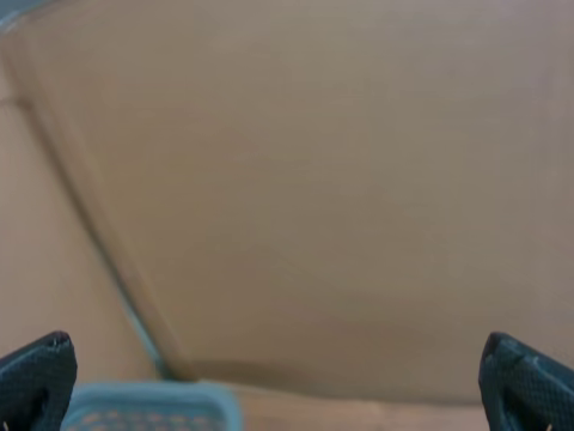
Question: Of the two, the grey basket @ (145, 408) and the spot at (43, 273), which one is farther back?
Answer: The spot at (43, 273) is more distant.

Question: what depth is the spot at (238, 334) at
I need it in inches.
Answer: 30.5 in.

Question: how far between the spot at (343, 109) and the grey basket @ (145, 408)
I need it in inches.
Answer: Close to 18.7 in.

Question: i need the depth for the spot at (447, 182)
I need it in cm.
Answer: Maybe 49.6 cm.

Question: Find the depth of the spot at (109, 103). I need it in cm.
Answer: It's roughly 58.1 cm from the lens.

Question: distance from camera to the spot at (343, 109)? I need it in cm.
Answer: 48.5 cm, roughly.

